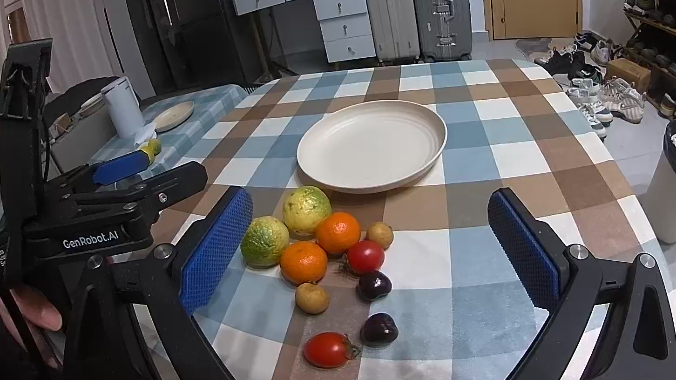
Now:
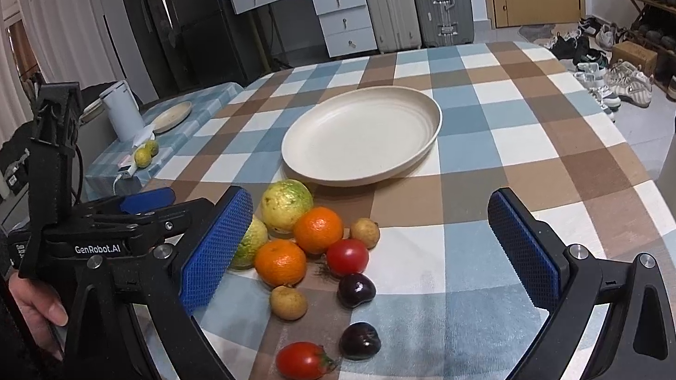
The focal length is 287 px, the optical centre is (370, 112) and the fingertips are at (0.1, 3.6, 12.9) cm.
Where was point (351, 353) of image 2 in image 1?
[372, 340]
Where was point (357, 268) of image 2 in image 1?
[375, 267]
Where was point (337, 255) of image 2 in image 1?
[357, 255]
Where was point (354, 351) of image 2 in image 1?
[374, 338]
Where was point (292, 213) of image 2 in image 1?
[314, 217]
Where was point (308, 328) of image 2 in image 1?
[330, 320]
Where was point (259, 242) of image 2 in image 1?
[283, 243]
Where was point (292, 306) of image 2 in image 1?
[318, 301]
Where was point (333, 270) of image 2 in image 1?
[353, 268]
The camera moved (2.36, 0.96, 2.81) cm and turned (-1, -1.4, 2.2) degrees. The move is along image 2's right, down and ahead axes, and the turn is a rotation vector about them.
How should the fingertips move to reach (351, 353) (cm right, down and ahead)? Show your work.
In image 1: (372, 340)
Lens distortion: too large to triangulate
Depth by eye ≈ 13.1 cm
Right of the camera ≈ -1.2 cm
Down from the camera ≈ 15.0 cm
From the fingertips = (right, down, depth) - fingertips = (-1.2, 15.0, 13.1) - (0.1, 3.6, 12.9) = (-1.3, 11.4, 0.2) cm
Between the fingers? no
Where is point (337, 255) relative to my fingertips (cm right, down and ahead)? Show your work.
In image 1: (357, 255)
Lens distortion: too large to triangulate
Depth by eye ≈ 19.2 cm
Right of the camera ≈ -2.5 cm
Down from the camera ≈ 10.6 cm
From the fingertips = (right, down, depth) - fingertips = (-2.5, 10.6, 19.2) - (0.1, 3.6, 12.9) = (-2.6, 7.0, 6.3) cm
Between the fingers? no
